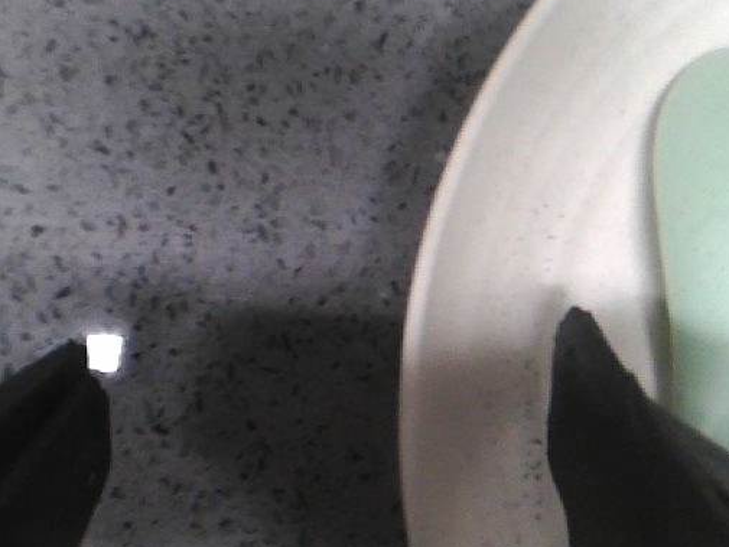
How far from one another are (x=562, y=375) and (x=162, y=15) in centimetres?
10.0

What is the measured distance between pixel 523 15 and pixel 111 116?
84mm

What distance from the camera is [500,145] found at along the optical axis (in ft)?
0.393

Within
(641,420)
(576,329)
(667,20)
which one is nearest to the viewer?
(641,420)

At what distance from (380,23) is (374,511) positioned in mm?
96

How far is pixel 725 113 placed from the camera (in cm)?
13.3

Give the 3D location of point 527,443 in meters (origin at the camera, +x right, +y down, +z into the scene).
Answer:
(0.031, 0.032, 0.138)

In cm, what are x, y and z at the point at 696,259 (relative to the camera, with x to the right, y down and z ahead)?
(6.2, -0.3, 13.5)

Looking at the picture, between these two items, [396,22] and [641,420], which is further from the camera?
[396,22]

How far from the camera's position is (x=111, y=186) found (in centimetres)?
13.6

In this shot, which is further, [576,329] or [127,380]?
[127,380]

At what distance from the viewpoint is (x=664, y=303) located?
141mm

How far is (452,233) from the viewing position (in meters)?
0.117

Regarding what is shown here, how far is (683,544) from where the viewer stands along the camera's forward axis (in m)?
0.077

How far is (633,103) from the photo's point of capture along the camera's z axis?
136 mm

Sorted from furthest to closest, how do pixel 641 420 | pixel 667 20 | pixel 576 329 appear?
pixel 667 20, pixel 576 329, pixel 641 420

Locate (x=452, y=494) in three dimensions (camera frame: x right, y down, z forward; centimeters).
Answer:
(1.6, 3.9, 12.8)

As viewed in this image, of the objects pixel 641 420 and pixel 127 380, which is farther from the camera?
pixel 127 380

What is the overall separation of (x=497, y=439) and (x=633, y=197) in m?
0.054

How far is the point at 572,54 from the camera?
0.406 feet

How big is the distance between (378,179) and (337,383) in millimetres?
41

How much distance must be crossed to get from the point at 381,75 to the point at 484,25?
2.3cm

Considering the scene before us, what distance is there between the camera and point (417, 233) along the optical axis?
5.56 inches
